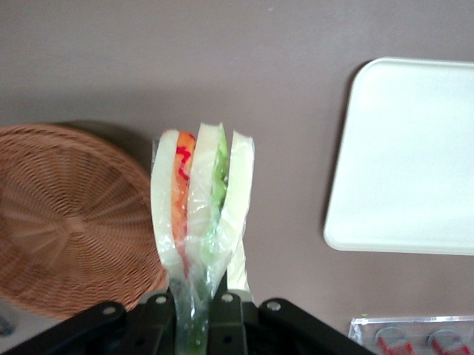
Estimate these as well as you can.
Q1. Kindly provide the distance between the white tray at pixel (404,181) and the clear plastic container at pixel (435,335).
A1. 31.3 centimeters

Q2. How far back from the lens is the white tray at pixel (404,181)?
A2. 40.1 centimeters

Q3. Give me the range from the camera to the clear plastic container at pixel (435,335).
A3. 50.5 centimeters

